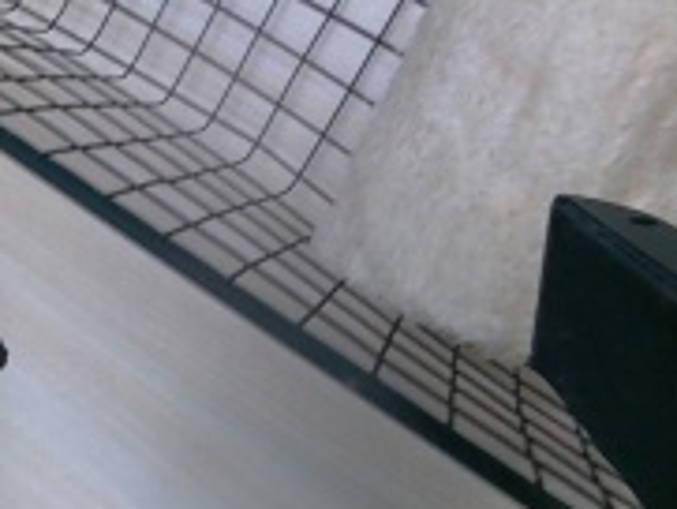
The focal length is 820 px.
When you look at this picture and think about how far things are from the camera, which would you say is nearer, the spot at pixel [248, 192] or the fuzzy white roll @ [600, 99]?
(A) the spot at pixel [248, 192]
(B) the fuzzy white roll @ [600, 99]
=> B
How far away from the viewer does the spot at pixel [671, 181] sit?
(A) 11.0 inches
(B) 5.1 inches
(C) 16.1 inches
(D) 7.5 inches
=> B
If I drew a straight line from the fuzzy white roll @ [600, 99] to the spot at pixel [473, 222], how long would it be?
(A) 1.0 inches
(B) 0.5 inches
=> A
How far is the spot at pixel [248, 192] to the spot at pixel [353, 117]?
(A) 1.3 inches
(B) 0.6 inches
=> A
Depth of the spot at pixel [237, 398] from the viewer?
(A) 4.8 inches
(B) 8.2 inches
=> B
What is the range offset of the spot at pixel [222, 454] behind the spot at pixel [473, 222]?
(A) 3.1 inches
(B) 5.4 inches
=> A
